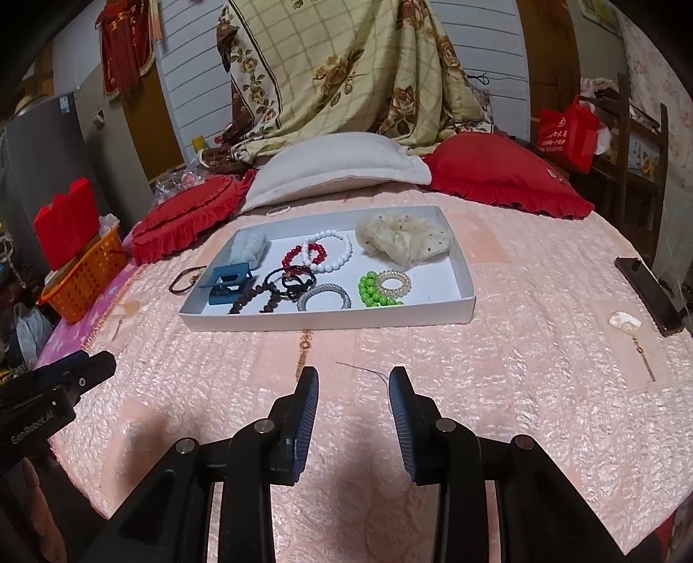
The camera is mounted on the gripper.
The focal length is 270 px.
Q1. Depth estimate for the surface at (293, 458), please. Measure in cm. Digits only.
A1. 6.5

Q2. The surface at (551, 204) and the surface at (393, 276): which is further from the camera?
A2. surface at (551, 204)

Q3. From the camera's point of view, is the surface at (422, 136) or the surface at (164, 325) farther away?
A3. surface at (422, 136)

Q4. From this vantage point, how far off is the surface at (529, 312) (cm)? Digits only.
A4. 23.7

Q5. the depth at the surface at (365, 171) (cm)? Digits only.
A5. 46.2

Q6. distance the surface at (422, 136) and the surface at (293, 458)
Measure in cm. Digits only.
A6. 109.7

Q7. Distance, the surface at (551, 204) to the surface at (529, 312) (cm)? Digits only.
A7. 30.0

